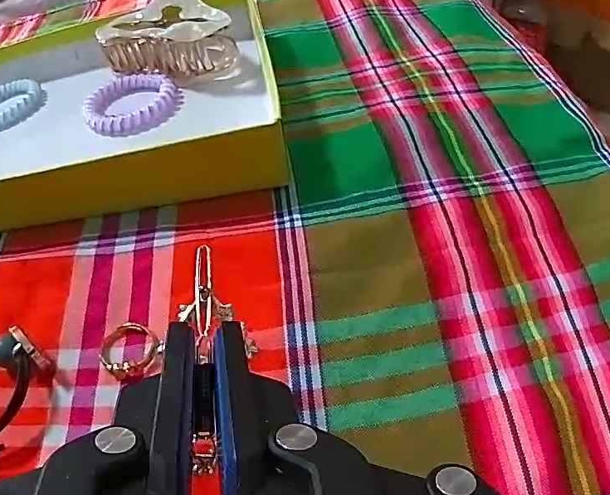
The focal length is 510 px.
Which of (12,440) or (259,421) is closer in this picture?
(259,421)

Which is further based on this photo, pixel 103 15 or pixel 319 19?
pixel 103 15

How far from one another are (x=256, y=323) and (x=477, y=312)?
0.258 feet

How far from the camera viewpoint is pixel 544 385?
0.154 m

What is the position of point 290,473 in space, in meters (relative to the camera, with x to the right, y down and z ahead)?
(-0.001, 0.037, 0.078)

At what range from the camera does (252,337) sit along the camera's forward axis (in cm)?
17.4

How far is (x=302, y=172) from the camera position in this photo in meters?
0.224

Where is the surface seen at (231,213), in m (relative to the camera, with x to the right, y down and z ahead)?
(-0.030, -0.014, 0.211)

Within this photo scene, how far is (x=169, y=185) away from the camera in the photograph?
205 millimetres

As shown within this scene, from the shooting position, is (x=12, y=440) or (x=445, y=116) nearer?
(x=12, y=440)

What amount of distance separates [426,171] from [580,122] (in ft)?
0.320

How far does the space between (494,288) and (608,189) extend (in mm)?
84

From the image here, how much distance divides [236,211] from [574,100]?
0.631 ft

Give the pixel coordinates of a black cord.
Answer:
(3,417)

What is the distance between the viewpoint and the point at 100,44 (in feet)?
0.869

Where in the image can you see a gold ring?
[129, 348]

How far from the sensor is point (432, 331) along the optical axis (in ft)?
0.561

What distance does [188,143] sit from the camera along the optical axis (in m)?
0.191

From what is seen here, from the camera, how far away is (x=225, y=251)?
196 millimetres

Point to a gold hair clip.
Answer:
(202,272)
